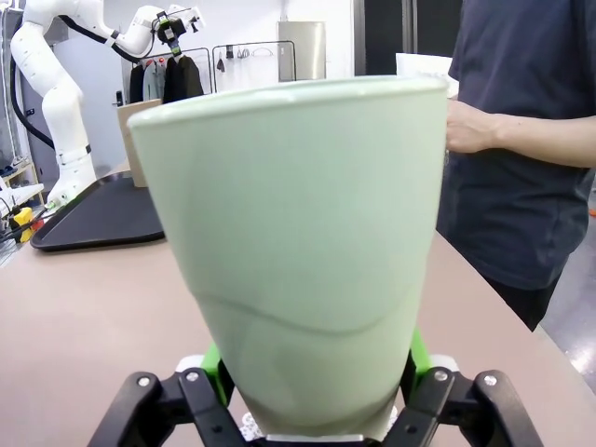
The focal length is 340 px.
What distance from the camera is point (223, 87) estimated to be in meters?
3.95

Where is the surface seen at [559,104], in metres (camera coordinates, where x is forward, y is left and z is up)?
(0.356, -0.384, 0.189)

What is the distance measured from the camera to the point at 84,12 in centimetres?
71.2

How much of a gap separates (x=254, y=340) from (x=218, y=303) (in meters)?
0.01

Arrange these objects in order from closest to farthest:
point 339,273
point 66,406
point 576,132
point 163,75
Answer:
point 339,273
point 66,406
point 576,132
point 163,75

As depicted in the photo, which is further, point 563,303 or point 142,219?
point 563,303

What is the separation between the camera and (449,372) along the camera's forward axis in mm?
93

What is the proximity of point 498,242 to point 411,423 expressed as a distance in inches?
20.26

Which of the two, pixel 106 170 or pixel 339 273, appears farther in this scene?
pixel 106 170

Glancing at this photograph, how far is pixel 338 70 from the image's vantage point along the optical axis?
4.09 metres

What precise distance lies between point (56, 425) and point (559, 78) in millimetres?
680

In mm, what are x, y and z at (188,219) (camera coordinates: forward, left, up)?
(66, 23, 3)

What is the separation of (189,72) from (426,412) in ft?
13.74

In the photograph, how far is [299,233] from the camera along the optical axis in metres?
0.06

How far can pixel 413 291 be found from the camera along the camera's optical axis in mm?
83

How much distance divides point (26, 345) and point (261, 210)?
0.31 m

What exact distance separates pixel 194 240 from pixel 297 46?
14.780ft

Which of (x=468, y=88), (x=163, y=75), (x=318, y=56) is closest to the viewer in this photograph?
(x=468, y=88)

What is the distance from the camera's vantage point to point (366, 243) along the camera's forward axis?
0.213 feet

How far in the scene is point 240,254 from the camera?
2.59 inches

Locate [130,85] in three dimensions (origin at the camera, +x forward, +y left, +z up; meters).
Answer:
(3.444, 2.062, 1.807)

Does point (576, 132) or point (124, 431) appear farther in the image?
point (576, 132)

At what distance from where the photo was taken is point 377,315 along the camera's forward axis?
77 millimetres
